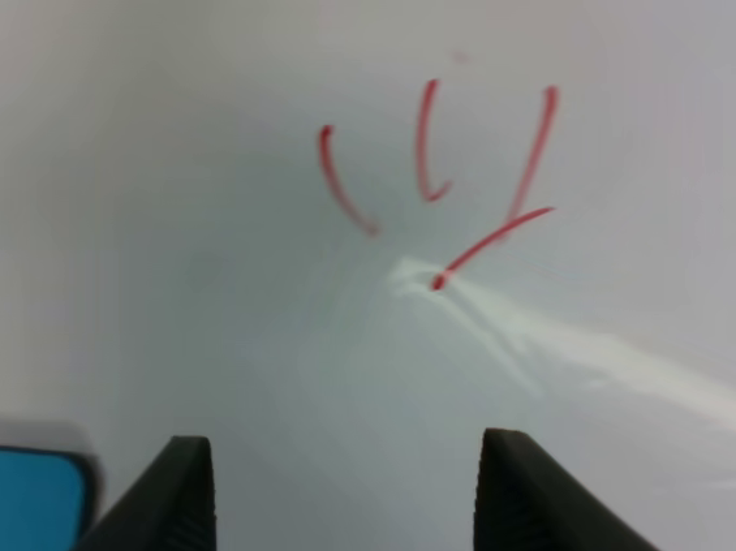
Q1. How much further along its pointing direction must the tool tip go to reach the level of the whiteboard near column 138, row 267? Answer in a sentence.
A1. Along where the gripper points, the separation between its tips and the whiteboard is 16.3 centimeters.

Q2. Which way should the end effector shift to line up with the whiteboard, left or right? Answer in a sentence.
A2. With respect to the fingers, the whiteboard is located on the left.

